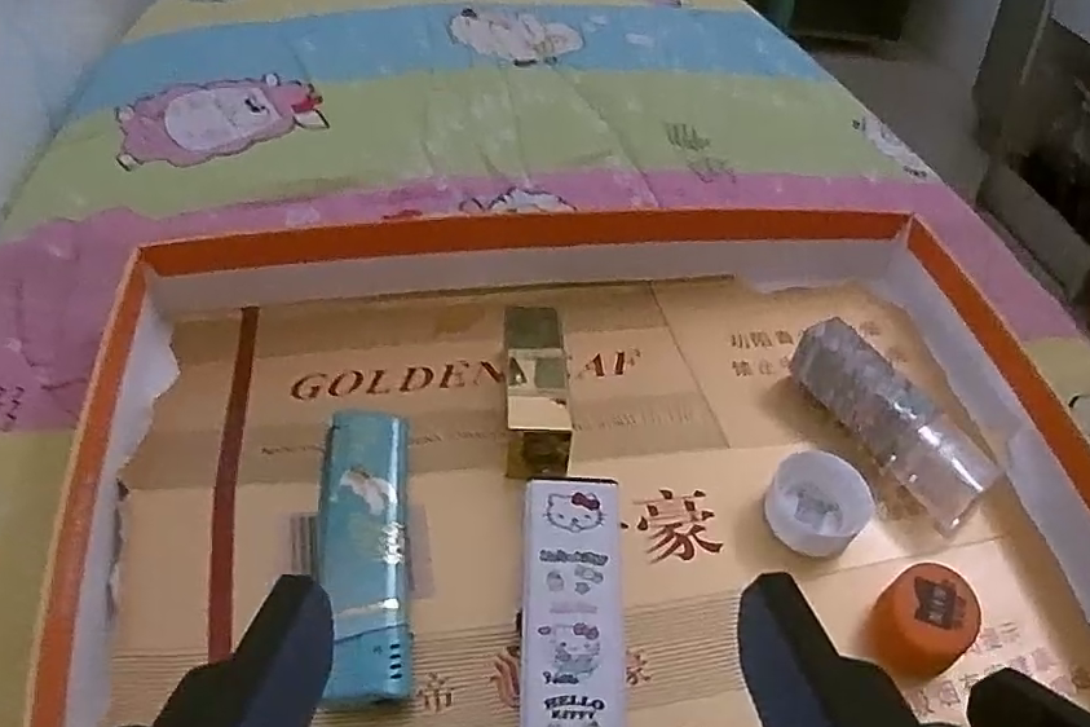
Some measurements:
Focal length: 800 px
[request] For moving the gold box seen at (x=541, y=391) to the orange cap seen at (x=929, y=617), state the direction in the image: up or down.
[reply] down
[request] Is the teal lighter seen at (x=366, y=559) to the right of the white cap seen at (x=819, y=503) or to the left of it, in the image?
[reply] left
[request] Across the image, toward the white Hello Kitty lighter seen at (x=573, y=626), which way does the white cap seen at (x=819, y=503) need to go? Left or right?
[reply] left
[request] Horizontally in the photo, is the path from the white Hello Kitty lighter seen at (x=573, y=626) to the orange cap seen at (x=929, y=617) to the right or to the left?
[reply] right
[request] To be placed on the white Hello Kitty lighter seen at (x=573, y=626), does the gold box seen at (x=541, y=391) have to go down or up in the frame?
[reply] down
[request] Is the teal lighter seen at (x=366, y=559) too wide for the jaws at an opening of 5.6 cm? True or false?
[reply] False.
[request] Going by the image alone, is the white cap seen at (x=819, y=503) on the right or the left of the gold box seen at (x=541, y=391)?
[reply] right
